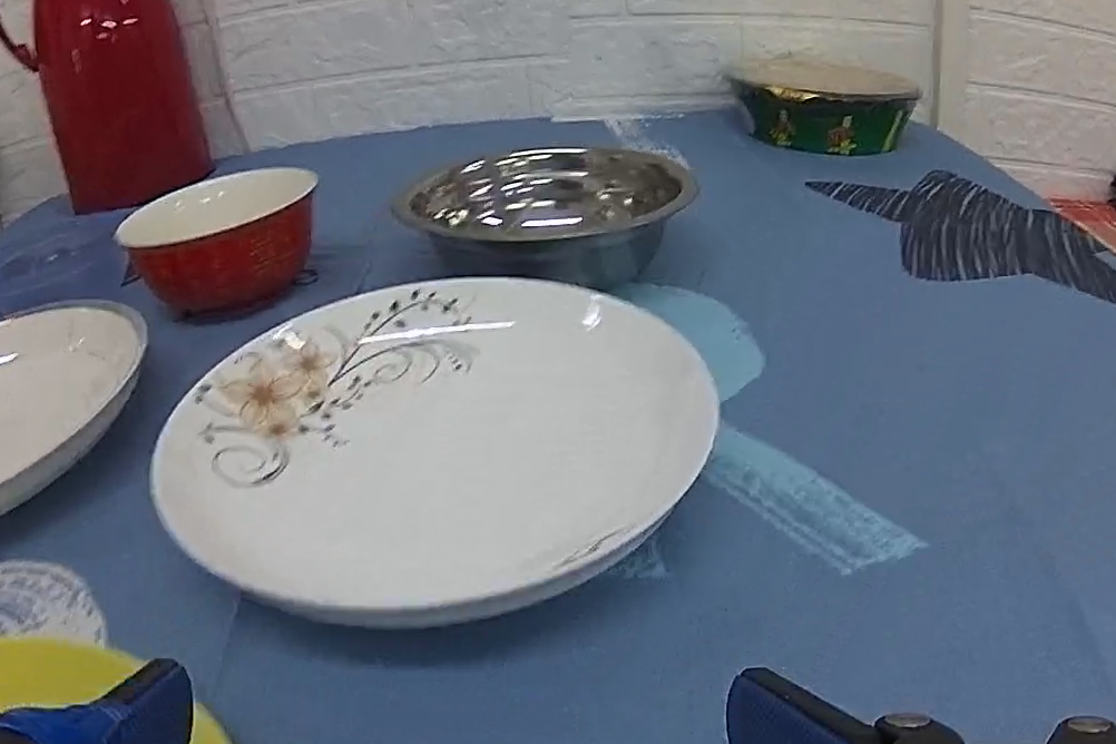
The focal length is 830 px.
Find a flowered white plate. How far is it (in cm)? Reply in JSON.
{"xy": [433, 437], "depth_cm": 28.8}
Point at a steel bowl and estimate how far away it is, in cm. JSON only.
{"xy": [545, 208], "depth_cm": 41.3}
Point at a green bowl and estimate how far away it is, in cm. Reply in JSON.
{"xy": [828, 107], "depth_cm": 51.7}
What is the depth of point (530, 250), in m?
0.334
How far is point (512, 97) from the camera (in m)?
0.688
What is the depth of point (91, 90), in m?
0.589
